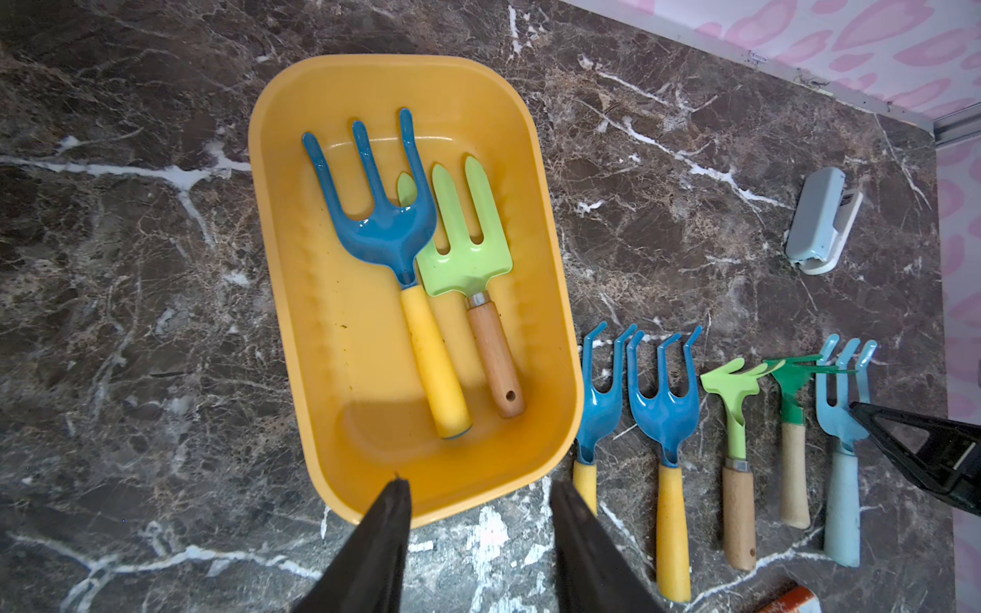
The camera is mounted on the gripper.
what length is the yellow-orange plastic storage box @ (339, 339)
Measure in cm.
approximately 24.9cm

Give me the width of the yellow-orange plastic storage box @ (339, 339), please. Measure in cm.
approximately 16.3cm

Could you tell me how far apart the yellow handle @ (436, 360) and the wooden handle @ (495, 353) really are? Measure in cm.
approximately 4.3cm

